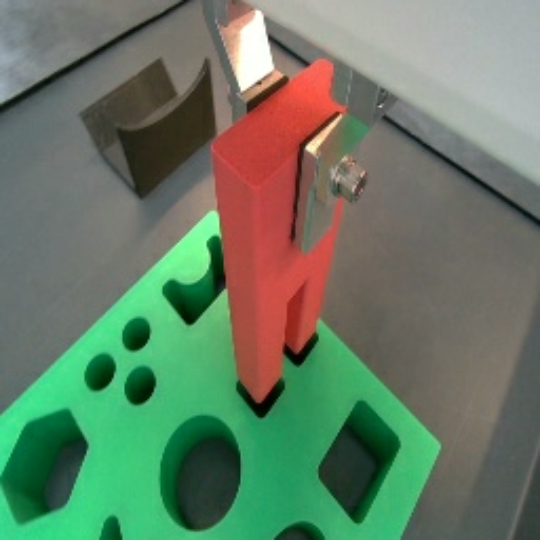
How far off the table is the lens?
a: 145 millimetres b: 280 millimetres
b

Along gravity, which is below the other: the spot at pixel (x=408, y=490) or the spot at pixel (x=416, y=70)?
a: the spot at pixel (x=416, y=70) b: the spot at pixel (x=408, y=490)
b

